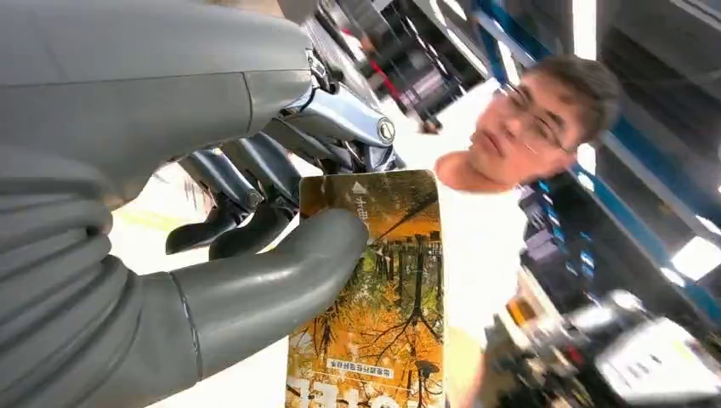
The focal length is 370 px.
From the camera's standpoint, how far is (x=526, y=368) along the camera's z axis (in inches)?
66.92

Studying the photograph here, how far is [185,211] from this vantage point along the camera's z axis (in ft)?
1.62
